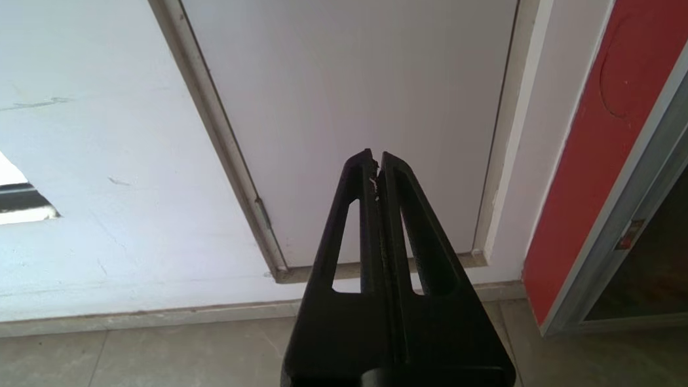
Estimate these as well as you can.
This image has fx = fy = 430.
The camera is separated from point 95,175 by 85.2 cm.
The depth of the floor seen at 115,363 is 126.5 cm.
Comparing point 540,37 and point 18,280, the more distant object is point 18,280.
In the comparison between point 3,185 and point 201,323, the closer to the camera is point 3,185.
